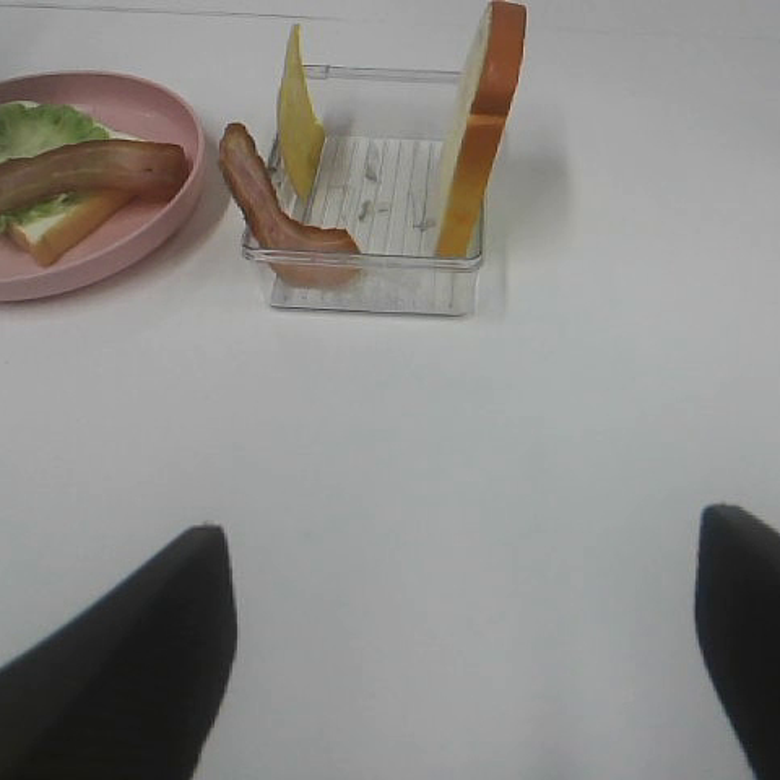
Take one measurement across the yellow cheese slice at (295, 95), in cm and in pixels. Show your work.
Physical span ≈ 9.5 cm
Edge pixels: (288, 39), (309, 193)
Span in the image = sqrt((309 - 288)^2 + (193 - 39)^2) = 155 px
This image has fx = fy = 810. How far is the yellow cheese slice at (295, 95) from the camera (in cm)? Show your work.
Depth = focal length * physical span / span in the image = 810 * 9.5 / 155 = 49.6 cm
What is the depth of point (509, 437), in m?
0.421
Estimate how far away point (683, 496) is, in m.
0.401
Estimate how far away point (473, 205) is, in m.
0.459
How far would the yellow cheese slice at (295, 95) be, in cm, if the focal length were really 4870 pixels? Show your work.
Depth = focal length * physical span / span in the image = 4870 * 9.5 / 155 = 298.5 cm
